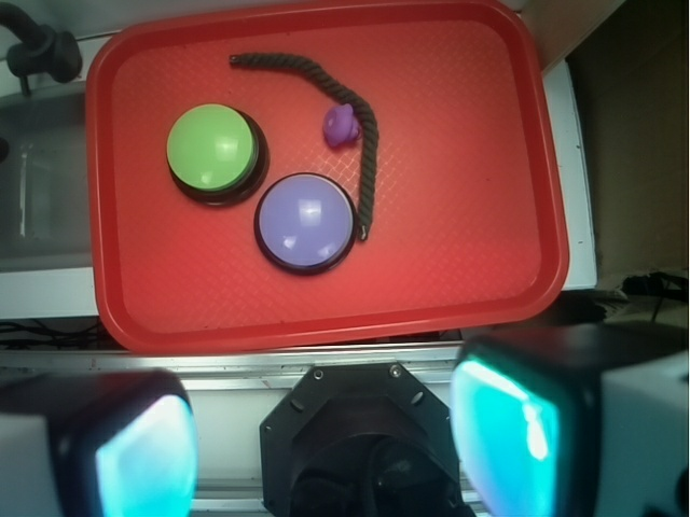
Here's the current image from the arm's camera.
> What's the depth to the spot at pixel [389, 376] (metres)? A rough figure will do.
About 0.28 metres.
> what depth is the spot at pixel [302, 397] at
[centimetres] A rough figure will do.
About 27 centimetres.
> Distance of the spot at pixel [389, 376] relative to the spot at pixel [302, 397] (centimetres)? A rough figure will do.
About 7 centimetres.
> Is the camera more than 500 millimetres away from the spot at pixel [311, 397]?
Nope.
